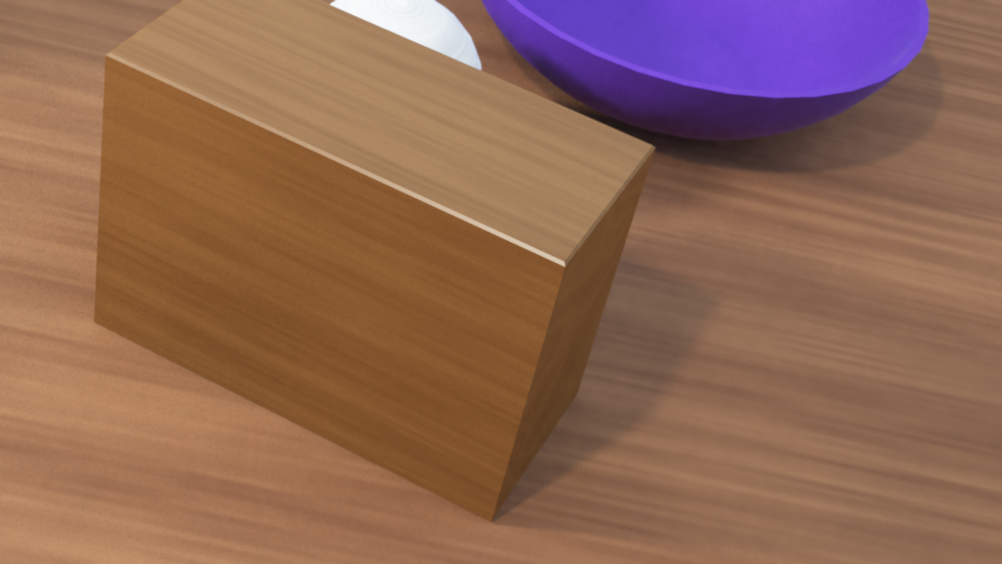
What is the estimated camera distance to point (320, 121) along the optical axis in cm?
36.6

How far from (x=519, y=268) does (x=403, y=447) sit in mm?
70

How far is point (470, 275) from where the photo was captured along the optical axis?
0.36 metres

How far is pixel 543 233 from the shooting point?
352 mm

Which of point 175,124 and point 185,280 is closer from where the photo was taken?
point 175,124

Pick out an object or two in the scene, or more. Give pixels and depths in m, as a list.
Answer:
- block [359,234]: 0.366 m

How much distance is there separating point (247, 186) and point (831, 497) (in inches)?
6.84

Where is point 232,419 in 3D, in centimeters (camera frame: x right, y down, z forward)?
(-6.7, 3.4, 40.9)

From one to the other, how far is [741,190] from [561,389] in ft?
0.47

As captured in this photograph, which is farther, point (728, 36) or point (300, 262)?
point (728, 36)

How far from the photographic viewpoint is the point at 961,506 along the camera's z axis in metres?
0.44

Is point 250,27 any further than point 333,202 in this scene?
Yes

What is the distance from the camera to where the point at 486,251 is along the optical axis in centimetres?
35.3

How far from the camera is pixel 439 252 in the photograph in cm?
35.9

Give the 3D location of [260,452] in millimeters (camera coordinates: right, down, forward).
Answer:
(-59, 42, 403)

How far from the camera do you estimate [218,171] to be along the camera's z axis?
375 millimetres

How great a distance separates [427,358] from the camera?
1.241 feet

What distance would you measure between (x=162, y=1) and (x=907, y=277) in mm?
258
